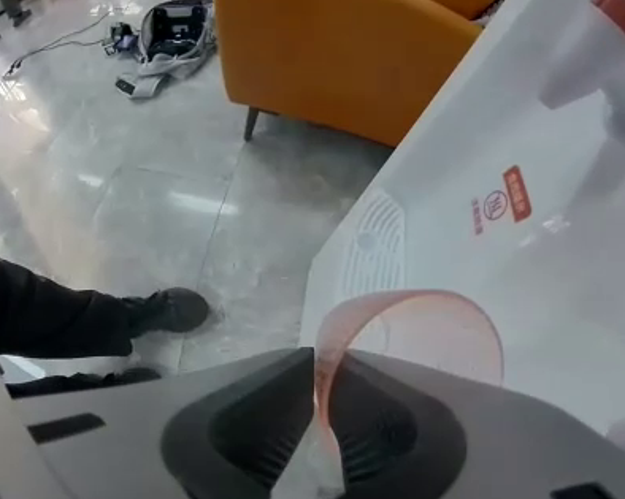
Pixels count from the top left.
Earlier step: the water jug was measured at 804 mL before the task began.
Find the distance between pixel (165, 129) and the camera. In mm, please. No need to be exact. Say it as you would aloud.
Seven hundred three millimetres

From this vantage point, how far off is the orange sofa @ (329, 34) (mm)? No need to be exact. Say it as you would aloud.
Three hundred seventy-seven millimetres

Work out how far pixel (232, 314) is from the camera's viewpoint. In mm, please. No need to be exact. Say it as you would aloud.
Six hundred seventeen millimetres

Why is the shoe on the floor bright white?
It isn't white; it's dark.

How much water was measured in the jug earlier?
The jug was measured at 804 mL.

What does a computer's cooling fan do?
It moves air past the hot parts to keep them from overheating.

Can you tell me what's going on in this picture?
A gripper holds a translucent pinkish item beside a white surface with a slotted grille, with an orange seat, a person's dark shoes and a bag on the shiny floor beyond.

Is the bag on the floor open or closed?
The bag is open, with its dark inside showing.

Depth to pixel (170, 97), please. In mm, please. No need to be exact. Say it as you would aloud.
Seven hundred thirty-five millimetres

